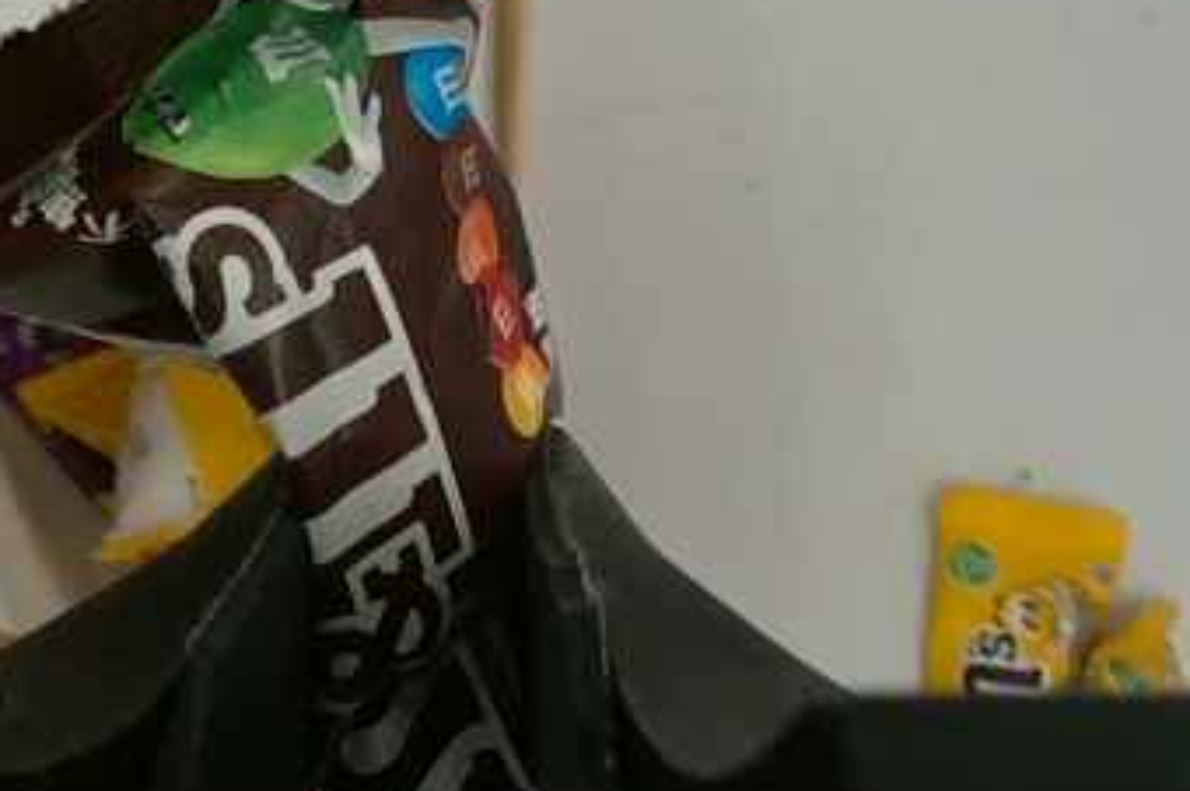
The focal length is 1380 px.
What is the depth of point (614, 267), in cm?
46.7
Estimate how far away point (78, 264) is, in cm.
11.2
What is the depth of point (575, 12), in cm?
48.5
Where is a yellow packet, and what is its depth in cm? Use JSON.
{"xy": [1027, 565], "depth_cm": 45.8}
